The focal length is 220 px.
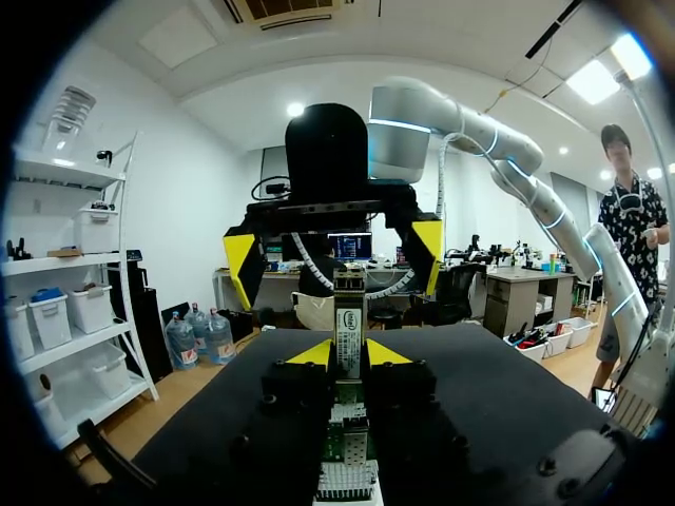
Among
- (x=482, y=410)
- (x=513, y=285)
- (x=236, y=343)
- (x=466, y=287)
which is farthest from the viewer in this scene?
(x=236, y=343)

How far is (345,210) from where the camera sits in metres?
0.168

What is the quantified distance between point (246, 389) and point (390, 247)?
2800 mm

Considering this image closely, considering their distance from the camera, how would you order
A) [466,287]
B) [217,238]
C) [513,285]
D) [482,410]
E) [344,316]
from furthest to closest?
[217,238] > [466,287] > [513,285] > [482,410] > [344,316]

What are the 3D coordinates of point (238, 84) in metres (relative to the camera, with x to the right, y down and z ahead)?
(-1.007, -1.598, 1.394)

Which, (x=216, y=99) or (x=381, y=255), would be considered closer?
(x=216, y=99)

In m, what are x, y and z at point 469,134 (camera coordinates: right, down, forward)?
(0.217, -0.220, 0.307)

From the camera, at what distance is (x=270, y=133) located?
256.9cm

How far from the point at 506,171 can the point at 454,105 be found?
0.277 metres

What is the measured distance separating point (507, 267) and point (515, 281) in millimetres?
984

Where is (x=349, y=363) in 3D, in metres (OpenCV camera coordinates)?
(0.001, 0.053, 0.103)

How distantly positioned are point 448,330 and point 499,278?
58.55 inches

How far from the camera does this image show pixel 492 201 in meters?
2.749

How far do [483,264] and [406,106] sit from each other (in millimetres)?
2050

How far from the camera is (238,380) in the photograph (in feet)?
1.144

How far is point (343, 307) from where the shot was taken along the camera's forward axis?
0.354ft

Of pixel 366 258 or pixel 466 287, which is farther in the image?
pixel 366 258

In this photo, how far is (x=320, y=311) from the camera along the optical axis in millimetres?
1617

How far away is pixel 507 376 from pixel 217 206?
3.102m

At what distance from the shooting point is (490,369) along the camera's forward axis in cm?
35.0

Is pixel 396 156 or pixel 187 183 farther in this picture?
pixel 187 183

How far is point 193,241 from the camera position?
6.787ft

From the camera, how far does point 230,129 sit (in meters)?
2.232
